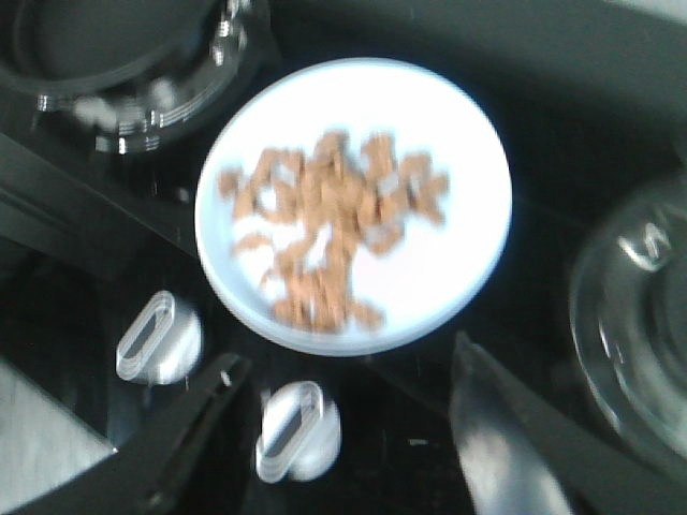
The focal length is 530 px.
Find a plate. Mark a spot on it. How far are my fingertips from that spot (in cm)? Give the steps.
Where the fingertips would meet: at (353, 390), depth ≈ 11.7 cm
Plate: at (430, 276), depth ≈ 29.8 cm
Ahead = object depth − fingertip depth = 29.8 − 11.7 = 18.1 cm
Right of the fingertips ≈ 4.8 cm
Down from the fingertips ≈ -1.4 cm
Straight-line distance = √(ahead² + right² + down²) = √(18.1² + 4.8² + (-1.4)²) = 18.8 cm
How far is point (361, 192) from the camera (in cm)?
32.6
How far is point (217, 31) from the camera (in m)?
0.361
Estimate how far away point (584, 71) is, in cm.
32.7
